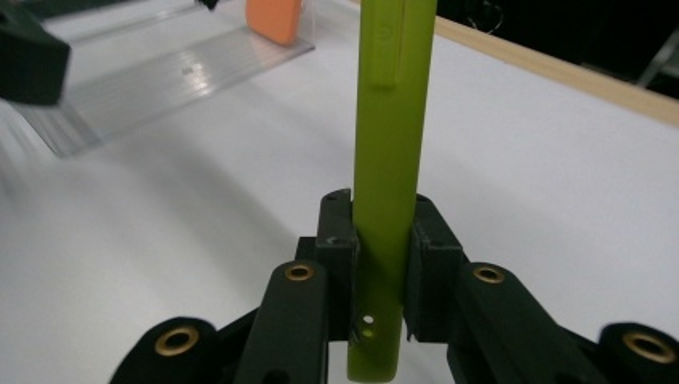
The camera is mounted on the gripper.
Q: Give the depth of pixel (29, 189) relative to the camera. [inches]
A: 9.2 in
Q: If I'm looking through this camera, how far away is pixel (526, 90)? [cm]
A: 31.9 cm
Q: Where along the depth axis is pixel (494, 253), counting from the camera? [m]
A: 0.203 m
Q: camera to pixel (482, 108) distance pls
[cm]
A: 30.1 cm
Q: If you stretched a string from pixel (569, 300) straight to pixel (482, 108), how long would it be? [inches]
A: 6.9 in
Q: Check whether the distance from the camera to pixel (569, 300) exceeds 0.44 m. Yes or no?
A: no
